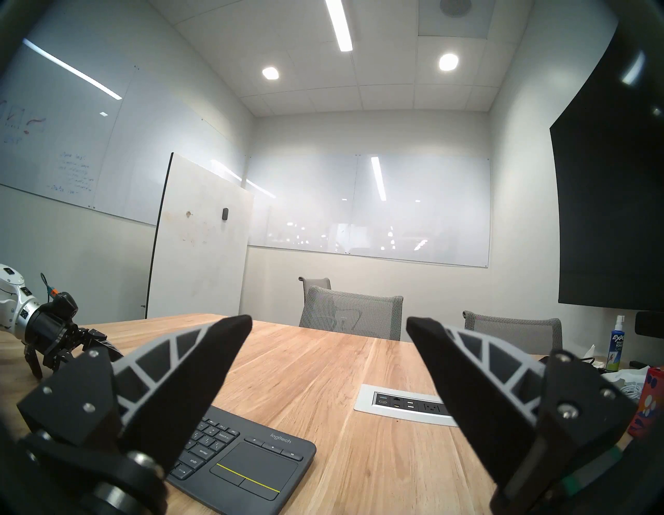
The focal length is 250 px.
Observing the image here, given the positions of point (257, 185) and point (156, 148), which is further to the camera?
point (257, 185)

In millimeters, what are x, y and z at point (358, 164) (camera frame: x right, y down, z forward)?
(369, -1055, 3033)

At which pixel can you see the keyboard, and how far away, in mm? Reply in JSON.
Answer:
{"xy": [248, 456], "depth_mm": 252}

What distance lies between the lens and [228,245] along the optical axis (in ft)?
8.938

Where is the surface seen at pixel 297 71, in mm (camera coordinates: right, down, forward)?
(-346, -2007, 2632)

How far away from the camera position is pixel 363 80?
2.655 meters

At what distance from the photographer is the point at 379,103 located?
2.974 m

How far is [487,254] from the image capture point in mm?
2502

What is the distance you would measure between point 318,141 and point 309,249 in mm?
1413

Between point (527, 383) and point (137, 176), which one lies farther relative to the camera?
point (137, 176)

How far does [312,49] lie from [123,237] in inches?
98.26

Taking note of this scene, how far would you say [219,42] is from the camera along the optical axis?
89.28 inches

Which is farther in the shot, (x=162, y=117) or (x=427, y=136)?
(x=427, y=136)

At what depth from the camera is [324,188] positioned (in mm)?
3113

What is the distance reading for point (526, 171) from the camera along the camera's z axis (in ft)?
5.778

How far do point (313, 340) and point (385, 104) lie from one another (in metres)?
3.076

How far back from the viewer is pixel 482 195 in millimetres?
2590

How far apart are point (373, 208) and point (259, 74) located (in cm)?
206.4
